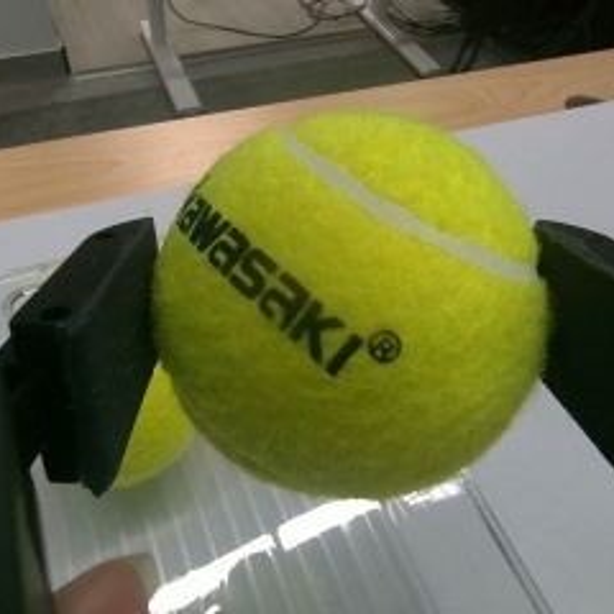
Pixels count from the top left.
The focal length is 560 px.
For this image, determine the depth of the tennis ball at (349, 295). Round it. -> From the viewpoint of this photo, the tennis ball at (349, 295) is 0.08 m away.
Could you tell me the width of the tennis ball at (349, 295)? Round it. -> The tennis ball at (349, 295) has a width of 0.07 m.
